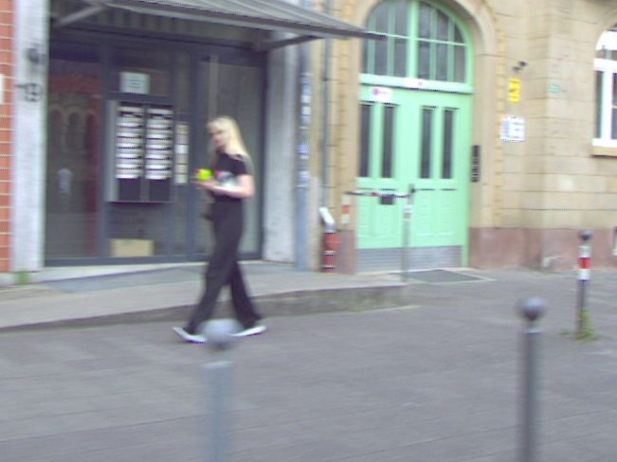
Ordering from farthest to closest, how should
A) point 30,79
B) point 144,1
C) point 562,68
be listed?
point 562,68 > point 30,79 > point 144,1

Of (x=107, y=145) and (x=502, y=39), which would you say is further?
(x=502, y=39)

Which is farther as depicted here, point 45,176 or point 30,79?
point 45,176

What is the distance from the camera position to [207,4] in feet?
28.6

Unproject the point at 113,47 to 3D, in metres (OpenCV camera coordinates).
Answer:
(-2.53, -2.28, 11.90)

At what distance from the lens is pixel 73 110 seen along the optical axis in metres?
11.8

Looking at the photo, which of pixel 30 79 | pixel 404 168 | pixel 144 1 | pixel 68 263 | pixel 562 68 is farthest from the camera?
pixel 562 68

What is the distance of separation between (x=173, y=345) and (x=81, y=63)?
19.0 ft

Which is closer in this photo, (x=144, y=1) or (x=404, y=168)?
(x=144, y=1)

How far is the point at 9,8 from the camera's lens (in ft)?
29.5

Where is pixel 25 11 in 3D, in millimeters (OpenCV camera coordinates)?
(-2840, -2113, 9109)

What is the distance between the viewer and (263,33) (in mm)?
11183

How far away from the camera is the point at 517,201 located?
45.7ft

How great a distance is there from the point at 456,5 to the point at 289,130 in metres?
3.55

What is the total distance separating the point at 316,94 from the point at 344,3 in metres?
1.18

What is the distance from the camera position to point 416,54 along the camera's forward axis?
48.1 ft

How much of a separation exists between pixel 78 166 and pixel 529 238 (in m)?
6.52

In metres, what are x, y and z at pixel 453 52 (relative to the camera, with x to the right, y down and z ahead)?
(2.07, -2.49, 13.91)

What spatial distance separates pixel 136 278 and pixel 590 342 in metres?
4.22

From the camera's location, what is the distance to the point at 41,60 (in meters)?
9.24

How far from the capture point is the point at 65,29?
9.74 metres

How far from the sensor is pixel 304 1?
10.8 meters

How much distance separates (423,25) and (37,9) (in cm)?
701
